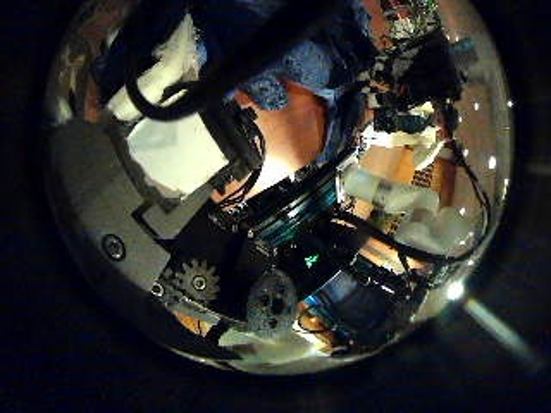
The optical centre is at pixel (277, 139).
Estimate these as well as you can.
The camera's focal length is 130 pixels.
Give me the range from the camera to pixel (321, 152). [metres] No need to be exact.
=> 0.24 m
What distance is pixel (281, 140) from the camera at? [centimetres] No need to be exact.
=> 19 cm
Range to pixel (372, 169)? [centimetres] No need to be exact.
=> 230 cm
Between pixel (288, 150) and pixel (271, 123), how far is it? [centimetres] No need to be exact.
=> 5 cm
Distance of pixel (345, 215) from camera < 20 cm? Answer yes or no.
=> No
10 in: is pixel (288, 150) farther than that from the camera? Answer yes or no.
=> No
